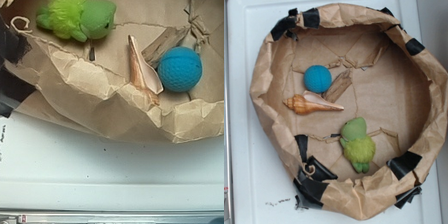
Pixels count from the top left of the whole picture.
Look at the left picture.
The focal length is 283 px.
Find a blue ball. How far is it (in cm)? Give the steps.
Pixel: (179, 68)
Edges: (179, 46), (179, 92)
Apparent span = 92 − 46 = 46 px
Actual span ≈ 4.2 cm
Depth = focal length × actual span / apparent span = 283 × 4.2 / 46 = 25.8 cm
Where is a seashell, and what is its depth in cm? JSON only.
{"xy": [143, 67], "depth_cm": 27.0}
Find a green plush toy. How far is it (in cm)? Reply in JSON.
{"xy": [77, 16], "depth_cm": 25.3}
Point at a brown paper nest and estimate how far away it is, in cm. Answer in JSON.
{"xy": [80, 102], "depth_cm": 18.1}
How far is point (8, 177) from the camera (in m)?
0.283
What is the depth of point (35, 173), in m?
0.283
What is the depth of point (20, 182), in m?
0.283
